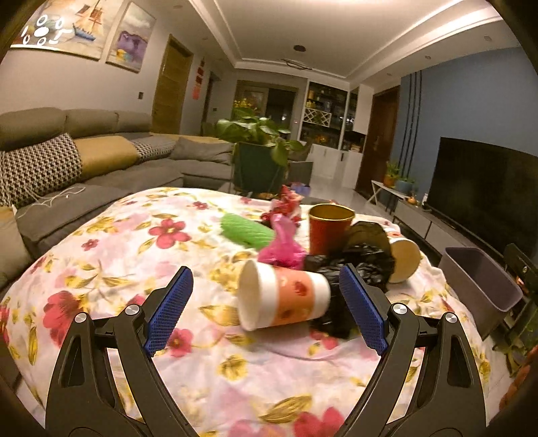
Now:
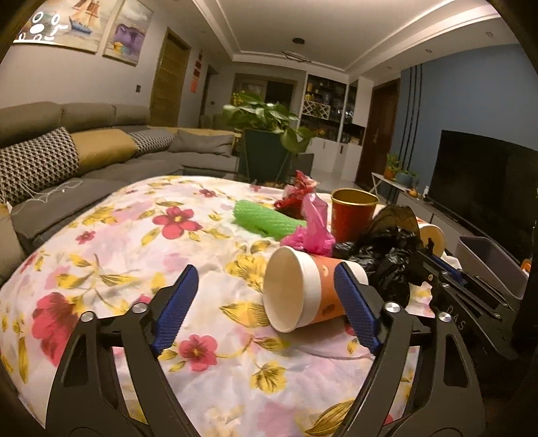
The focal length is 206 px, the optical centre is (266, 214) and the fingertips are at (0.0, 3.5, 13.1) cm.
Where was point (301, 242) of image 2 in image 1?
[273, 255]
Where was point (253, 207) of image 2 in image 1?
[239, 220]
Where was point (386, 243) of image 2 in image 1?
[356, 258]
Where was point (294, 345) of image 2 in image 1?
[257, 342]
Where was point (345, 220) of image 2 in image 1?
[320, 234]
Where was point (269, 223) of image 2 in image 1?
[252, 236]
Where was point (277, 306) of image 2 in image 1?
[245, 309]
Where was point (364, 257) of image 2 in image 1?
[334, 269]
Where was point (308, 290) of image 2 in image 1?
[265, 298]
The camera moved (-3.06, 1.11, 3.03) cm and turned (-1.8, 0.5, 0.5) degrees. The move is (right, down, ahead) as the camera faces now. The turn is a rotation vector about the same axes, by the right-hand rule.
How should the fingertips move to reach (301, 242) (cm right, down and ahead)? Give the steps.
Same point in image 1: (273, 255)
Lens distortion: small
With the camera's turn undone = (273, 255) rotated by (1.8, -0.5, -0.5) degrees = (271, 248)
Parallax in x = 271 - 301 = -30 px
Pixels from centre = 271 - 266 = 5 px
Depth = (focal length * move right - pixels from centre * move ahead) / parallax = (206 * (-3.06) - 5 * 3.03) / (-30) = (-630.36 - 15.15) / (-30) = -645.51 / (-30) = 21.5 cm
Right of the camera = (x - centre x) * depth / focal length = (301 - 266) * 21.5 / 206 = 3.7 cm
Down from the camera = (y - centre y) * depth / focal length = (242 - 214) * 21.5 / 206 = 2.9 cm
Offset = (right, down, depth) - fingertips = (3.7, 2.9, 21.5) - (0.0, 3.5, 13.1) = (3.7, -0.6, 8.4) cm
Between the fingers? no
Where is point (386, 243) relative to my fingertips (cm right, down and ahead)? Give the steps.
Same point in image 1: (356, 258)
Lens distortion: too large to triangulate
Depth by eye: about 20.2 cm
Right of the camera: about 13.5 cm
Down from the camera: about 3.3 cm
Offset = (right, down, depth) - fingertips = (13.5, 3.3, 20.2) - (0.0, 3.5, 13.1) = (13.5, -0.2, 7.1) cm
Between the fingers? no
